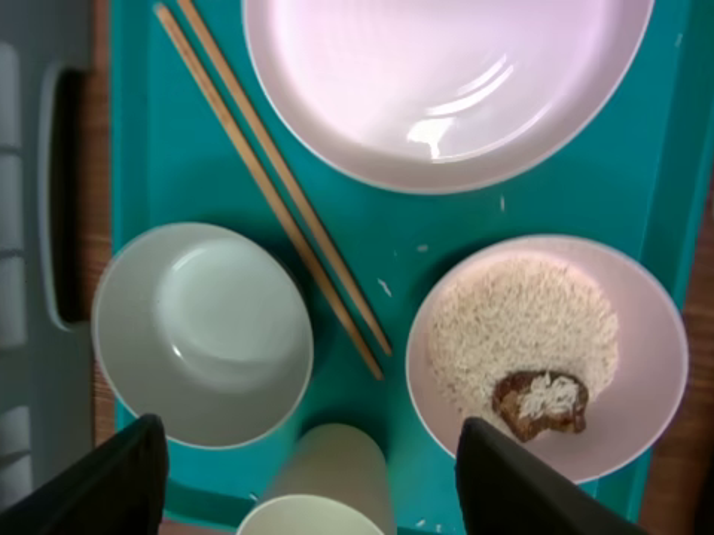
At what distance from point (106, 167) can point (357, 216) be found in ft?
0.512

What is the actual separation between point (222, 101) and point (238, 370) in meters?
0.159

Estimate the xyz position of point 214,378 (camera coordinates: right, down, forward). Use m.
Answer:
(-0.088, 0.068, 0.291)

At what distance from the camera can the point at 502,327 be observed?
26.5 centimetres

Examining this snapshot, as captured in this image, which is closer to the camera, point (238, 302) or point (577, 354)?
point (577, 354)

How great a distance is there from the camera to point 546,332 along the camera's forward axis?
26.0 cm

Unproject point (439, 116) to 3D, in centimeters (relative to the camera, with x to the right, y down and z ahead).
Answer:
(4.2, -7.8, 25.5)

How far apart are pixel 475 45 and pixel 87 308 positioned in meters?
0.276

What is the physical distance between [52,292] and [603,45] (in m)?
0.315

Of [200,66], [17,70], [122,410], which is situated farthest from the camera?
[122,410]

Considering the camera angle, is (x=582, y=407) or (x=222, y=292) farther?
(x=222, y=292)

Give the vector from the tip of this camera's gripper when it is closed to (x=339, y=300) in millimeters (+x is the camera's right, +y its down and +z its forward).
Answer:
(-1, -15, 182)

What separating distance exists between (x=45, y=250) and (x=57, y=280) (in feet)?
0.077

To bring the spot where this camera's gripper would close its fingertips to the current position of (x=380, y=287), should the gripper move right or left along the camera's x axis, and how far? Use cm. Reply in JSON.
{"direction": "right", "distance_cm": 2.2}

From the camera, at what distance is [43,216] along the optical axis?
9.81 inches

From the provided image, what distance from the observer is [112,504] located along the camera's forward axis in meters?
0.068

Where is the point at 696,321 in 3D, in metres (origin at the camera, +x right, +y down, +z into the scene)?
(0.176, 0.028, 0.268)

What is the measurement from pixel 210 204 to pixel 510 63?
17.7cm

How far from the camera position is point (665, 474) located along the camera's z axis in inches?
11.11

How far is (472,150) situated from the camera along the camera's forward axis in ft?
0.841

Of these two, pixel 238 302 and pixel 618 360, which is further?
pixel 238 302

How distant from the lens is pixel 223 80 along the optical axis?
10.30 inches

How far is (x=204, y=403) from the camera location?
0.914 feet

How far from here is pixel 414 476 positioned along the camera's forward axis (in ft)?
0.965

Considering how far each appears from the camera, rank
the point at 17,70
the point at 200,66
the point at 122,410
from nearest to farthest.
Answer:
the point at 17,70
the point at 200,66
the point at 122,410

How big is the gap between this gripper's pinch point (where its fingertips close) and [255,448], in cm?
22.8

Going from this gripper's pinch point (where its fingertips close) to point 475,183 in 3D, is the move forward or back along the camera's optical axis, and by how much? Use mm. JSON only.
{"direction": "forward", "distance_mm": 151}
